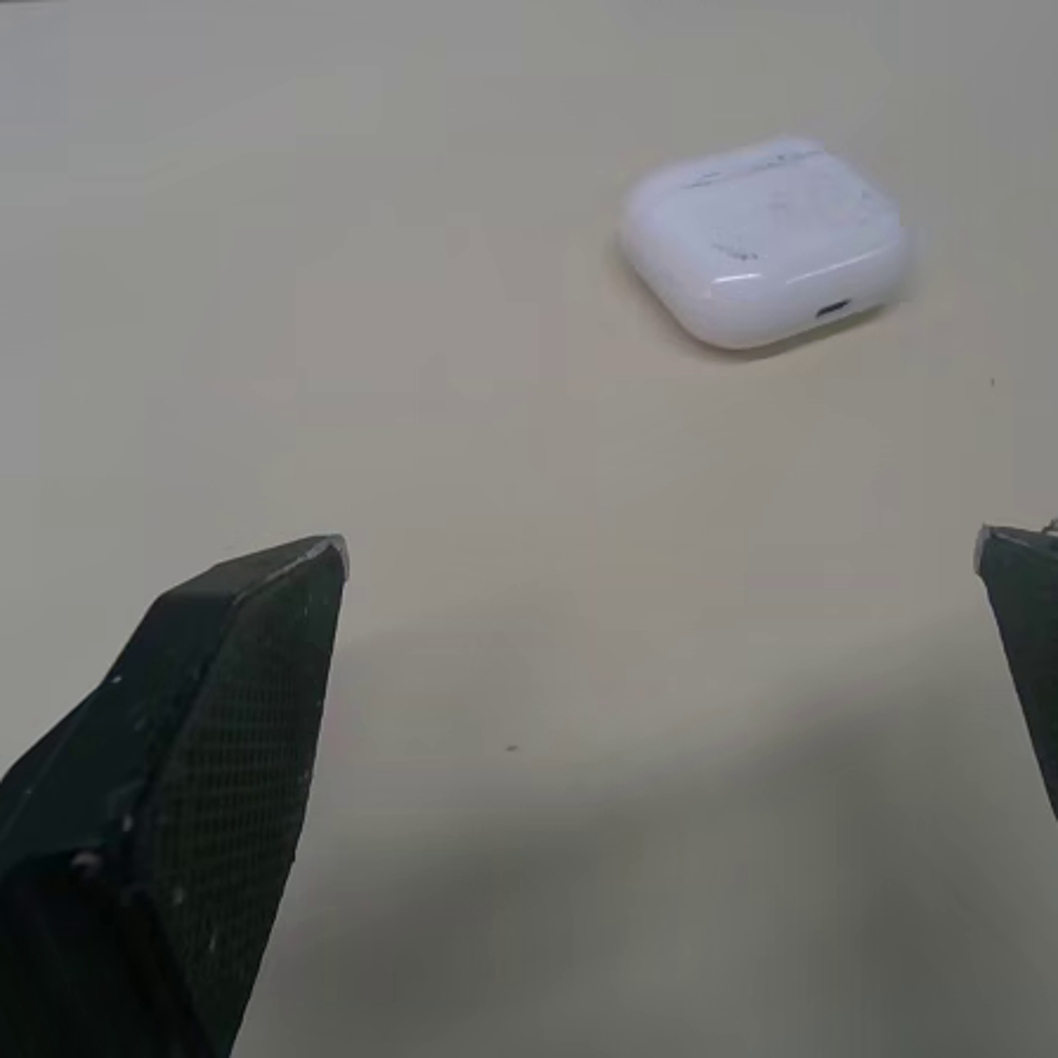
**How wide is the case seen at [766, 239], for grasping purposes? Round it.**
5 centimetres

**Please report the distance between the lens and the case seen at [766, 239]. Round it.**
17 centimetres

